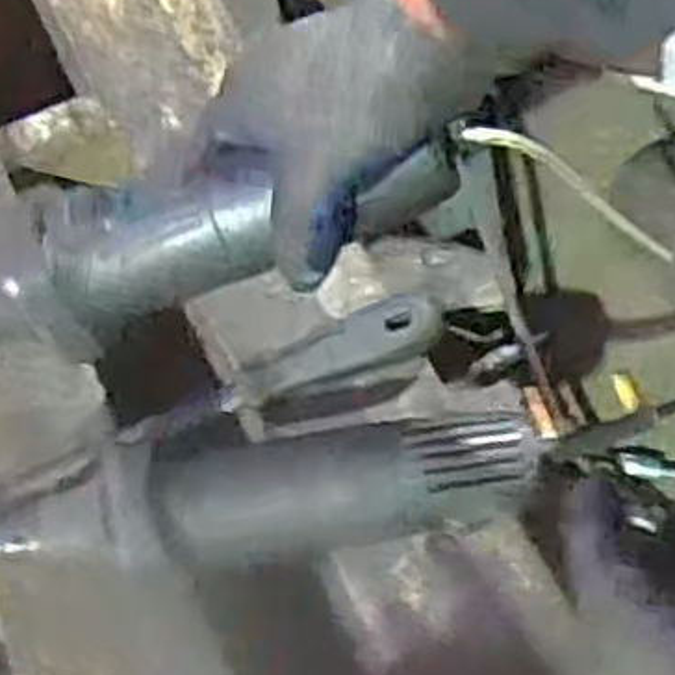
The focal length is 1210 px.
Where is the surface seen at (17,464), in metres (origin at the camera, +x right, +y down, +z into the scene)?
(-0.162, 0.064, 0.614)

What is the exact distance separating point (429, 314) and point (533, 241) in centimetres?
16.1

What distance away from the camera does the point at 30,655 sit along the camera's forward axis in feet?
1.918

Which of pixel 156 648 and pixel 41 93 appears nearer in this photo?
pixel 156 648

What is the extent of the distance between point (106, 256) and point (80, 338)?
0.143 feet

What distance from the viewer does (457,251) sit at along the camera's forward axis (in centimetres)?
73.1

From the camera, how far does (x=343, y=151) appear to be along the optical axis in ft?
1.548

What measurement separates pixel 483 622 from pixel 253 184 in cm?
22.7

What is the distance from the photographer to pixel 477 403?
0.743 metres

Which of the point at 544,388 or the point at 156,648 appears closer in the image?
the point at 156,648

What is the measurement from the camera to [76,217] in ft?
1.718

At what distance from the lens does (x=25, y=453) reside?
0.617 m

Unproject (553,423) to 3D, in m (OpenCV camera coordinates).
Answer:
(0.133, 0.053, 0.736)

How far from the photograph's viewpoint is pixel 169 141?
2.248 feet

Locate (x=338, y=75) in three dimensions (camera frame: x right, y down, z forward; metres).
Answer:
(0.001, -0.098, 0.457)

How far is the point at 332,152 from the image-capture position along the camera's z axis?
0.472 metres

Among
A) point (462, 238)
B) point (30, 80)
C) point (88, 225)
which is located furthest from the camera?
point (30, 80)

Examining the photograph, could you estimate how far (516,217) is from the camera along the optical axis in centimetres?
74.6

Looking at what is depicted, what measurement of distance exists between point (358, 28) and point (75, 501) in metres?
0.251

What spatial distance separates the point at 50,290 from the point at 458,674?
0.251 m

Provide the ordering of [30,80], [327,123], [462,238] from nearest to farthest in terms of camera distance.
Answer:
[327,123]
[462,238]
[30,80]

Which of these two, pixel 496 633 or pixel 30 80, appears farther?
pixel 30 80

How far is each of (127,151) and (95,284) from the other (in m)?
0.191
